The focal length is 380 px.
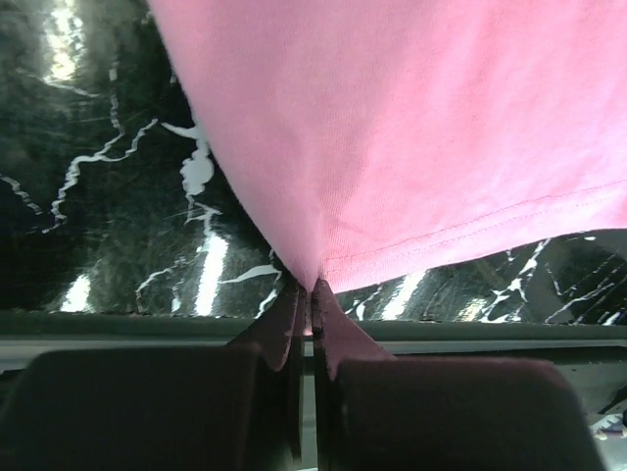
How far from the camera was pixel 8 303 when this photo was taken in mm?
123

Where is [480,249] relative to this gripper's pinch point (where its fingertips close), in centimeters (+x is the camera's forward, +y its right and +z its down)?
(1.0, 7.1, -1.5)

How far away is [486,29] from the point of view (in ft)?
0.34

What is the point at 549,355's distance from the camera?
0.26 meters

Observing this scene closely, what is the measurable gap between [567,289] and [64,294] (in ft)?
0.78

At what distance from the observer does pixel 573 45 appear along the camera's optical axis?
4.44 inches

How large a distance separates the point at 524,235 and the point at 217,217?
126 millimetres

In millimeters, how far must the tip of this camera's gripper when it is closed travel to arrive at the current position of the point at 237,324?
34

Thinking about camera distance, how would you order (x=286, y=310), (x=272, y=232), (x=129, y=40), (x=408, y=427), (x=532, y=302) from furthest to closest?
(x=532, y=302)
(x=272, y=232)
(x=286, y=310)
(x=129, y=40)
(x=408, y=427)

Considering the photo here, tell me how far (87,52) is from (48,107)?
0.02m

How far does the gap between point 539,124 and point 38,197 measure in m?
0.15

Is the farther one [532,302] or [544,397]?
[532,302]

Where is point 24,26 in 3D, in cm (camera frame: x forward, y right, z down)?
(7.9, -6.0, -4.4)

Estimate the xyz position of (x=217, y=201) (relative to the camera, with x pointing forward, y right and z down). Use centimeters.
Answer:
(11.8, -3.0, -1.2)

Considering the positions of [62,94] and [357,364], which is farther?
[62,94]

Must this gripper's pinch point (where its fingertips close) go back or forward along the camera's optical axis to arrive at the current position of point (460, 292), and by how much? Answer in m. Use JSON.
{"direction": "forward", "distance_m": 0.035}

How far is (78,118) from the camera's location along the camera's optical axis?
0.303 ft

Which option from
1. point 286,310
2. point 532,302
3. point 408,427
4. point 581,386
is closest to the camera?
point 408,427

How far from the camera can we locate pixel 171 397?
0.105 feet

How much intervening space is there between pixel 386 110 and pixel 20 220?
108 mm

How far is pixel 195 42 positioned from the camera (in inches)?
3.46

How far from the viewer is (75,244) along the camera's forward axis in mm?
115

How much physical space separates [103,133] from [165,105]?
0.02 metres

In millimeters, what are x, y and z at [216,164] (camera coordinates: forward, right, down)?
(109, -28, -21)

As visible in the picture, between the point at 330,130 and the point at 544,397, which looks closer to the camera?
the point at 544,397

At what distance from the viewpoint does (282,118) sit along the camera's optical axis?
10.5cm

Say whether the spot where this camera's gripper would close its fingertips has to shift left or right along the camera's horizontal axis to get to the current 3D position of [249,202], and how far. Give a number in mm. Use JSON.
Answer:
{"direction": "left", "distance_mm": 19}
